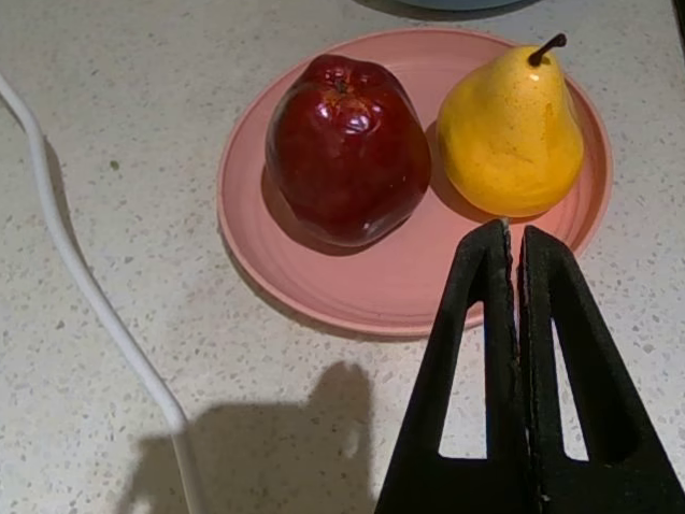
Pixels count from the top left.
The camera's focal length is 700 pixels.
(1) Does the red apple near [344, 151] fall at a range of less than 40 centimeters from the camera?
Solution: Yes
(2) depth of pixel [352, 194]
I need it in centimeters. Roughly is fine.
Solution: Approx. 30 centimeters
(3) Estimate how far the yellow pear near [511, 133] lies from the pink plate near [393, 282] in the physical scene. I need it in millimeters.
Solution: Approx. 88 millimeters
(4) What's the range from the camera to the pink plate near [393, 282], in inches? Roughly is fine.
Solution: Approx. 13 inches
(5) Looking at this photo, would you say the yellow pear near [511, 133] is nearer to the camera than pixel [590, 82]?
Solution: Yes
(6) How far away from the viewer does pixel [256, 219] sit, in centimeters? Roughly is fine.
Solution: Approx. 35 centimeters
